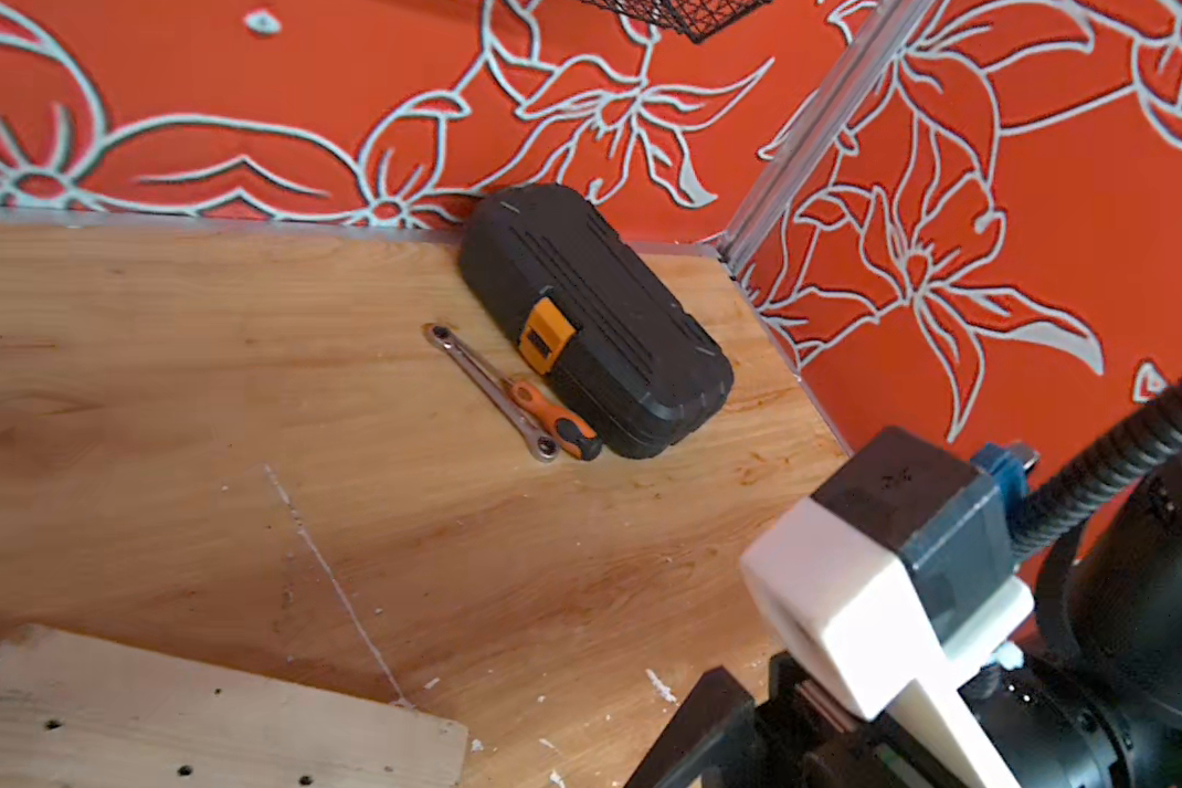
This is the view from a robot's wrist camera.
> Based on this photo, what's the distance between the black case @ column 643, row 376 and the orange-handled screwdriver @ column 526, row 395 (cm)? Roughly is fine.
10
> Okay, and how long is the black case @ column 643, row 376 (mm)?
254
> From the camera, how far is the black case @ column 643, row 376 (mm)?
610
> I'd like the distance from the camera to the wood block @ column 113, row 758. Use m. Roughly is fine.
0.31
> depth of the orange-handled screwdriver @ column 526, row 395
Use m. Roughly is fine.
0.61
